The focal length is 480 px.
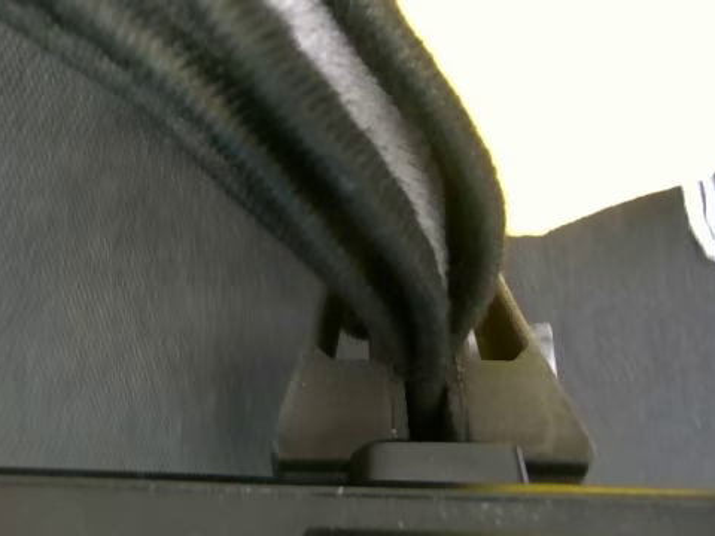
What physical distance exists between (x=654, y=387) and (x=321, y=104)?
0.23m

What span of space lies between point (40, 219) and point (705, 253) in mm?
272

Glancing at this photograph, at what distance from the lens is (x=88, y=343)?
0.424 feet

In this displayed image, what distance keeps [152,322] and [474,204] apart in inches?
4.01

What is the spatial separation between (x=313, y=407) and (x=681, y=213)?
219mm

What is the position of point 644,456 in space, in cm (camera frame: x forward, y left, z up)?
(22.5, -13.2, -8.7)

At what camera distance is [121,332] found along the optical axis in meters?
0.13

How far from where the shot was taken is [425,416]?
3.42 inches

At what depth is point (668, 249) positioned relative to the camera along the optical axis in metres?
0.22

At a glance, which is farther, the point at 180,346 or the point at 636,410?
the point at 636,410

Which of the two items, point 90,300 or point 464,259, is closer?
point 464,259

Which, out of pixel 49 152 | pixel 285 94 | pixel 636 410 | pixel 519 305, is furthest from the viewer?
pixel 636 410

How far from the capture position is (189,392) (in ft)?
0.46

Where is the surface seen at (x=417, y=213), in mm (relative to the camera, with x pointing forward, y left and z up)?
(69, -9, 8)

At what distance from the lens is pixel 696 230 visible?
0.22 metres

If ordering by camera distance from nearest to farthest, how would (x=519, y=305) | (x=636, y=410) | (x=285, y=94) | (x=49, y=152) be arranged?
(x=285, y=94)
(x=49, y=152)
(x=519, y=305)
(x=636, y=410)

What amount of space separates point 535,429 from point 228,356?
0.09 metres

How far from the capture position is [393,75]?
0.207 ft

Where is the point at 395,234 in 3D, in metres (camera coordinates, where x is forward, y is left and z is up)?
(0.068, -0.005, 0.005)

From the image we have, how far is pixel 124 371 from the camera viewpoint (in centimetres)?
13.3

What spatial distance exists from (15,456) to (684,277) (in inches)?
10.59

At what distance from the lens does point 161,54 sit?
2.15 inches

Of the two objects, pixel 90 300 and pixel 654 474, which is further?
pixel 654 474
